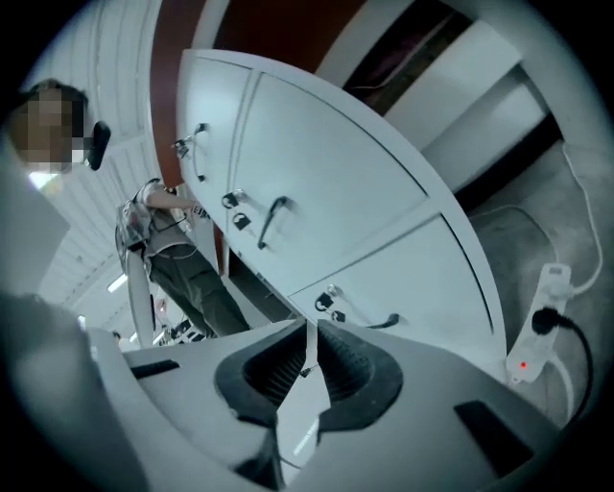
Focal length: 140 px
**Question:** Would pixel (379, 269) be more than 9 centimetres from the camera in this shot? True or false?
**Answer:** True

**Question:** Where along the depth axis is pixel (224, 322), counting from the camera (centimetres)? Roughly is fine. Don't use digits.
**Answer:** Sixty-two centimetres

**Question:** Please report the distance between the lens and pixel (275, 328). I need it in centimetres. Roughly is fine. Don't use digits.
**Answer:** Nine centimetres

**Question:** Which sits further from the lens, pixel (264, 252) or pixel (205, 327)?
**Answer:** Pixel (205, 327)

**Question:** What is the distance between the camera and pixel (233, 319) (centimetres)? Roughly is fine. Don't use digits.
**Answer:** Sixty-four centimetres

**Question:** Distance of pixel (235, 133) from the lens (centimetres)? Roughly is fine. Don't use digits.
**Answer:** Thirteen centimetres

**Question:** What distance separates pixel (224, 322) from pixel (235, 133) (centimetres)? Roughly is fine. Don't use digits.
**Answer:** Seventy-eight centimetres

